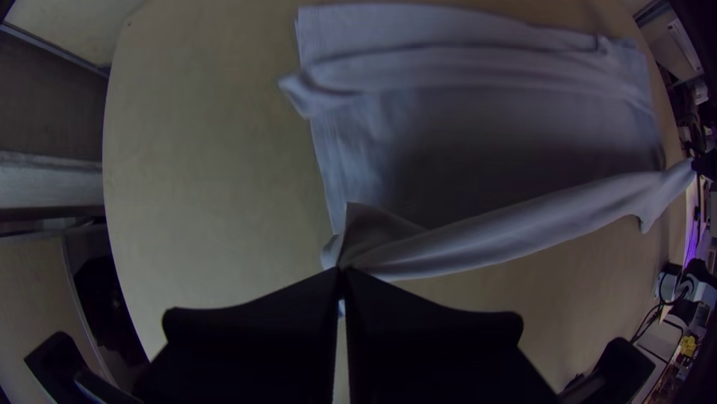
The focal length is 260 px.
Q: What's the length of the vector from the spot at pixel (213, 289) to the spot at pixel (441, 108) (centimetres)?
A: It's about 27 cm.
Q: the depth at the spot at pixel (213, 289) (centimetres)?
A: It's about 23 cm away.
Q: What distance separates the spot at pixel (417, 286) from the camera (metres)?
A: Looks like 0.21 m.
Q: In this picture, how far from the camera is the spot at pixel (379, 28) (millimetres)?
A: Estimated at 201 mm.
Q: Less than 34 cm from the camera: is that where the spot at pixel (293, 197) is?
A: yes
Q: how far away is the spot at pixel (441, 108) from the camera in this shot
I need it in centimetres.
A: Close to 20 cm.
